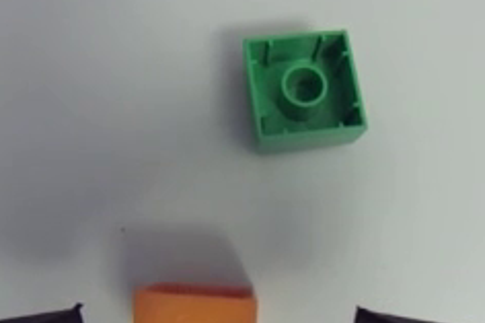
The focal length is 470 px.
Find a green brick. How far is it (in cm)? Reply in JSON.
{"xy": [309, 112], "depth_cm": 13.3}
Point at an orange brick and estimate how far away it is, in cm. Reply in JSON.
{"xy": [194, 319], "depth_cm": 11.6}
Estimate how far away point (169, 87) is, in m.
0.154
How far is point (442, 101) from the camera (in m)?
0.150
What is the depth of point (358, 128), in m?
0.126
